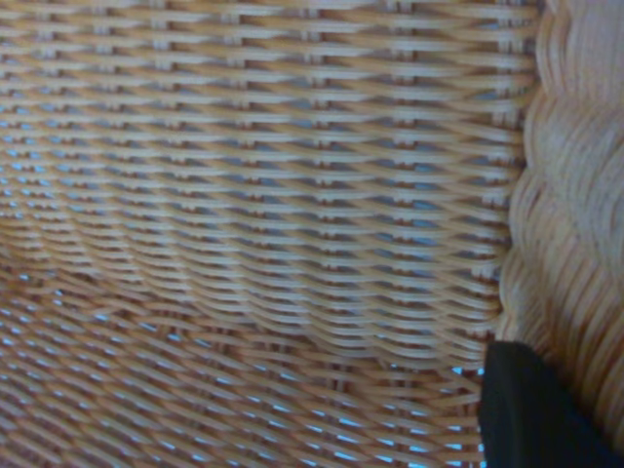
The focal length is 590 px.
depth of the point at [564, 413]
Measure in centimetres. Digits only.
9.6
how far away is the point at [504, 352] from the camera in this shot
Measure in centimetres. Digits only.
11.7
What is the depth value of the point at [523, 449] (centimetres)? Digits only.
8.8
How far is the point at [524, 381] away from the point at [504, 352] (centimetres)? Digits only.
1.3
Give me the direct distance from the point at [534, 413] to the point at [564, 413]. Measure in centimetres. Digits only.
0.5
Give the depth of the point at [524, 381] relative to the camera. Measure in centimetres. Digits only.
10.5
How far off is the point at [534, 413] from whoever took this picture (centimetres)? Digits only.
9.6
